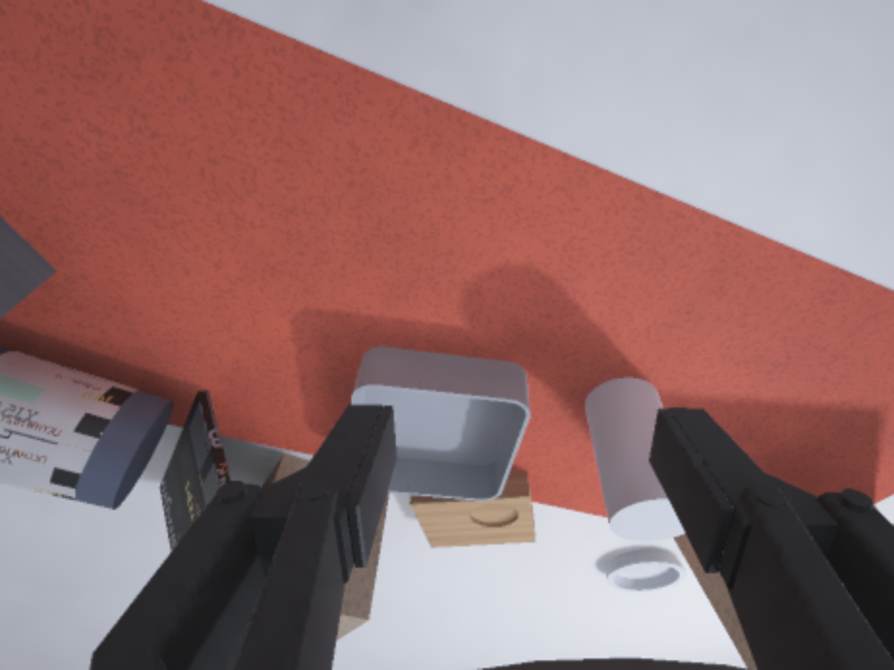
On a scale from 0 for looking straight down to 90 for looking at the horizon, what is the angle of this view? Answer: 42 deg
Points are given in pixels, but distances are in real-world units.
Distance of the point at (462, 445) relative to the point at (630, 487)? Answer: 10.4 centimetres
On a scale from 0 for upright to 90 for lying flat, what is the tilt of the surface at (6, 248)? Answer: 0 deg
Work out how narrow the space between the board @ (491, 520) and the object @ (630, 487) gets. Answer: 6.0 centimetres
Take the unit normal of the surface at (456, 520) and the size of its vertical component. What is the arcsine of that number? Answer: 90 deg
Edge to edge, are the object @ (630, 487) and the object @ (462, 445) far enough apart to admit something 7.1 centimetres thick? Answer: No
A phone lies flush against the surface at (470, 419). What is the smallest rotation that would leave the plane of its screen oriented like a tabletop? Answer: 0 deg
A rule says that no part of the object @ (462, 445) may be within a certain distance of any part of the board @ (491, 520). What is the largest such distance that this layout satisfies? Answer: 1.0 centimetres
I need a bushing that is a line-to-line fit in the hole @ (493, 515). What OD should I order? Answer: 3.1 centimetres
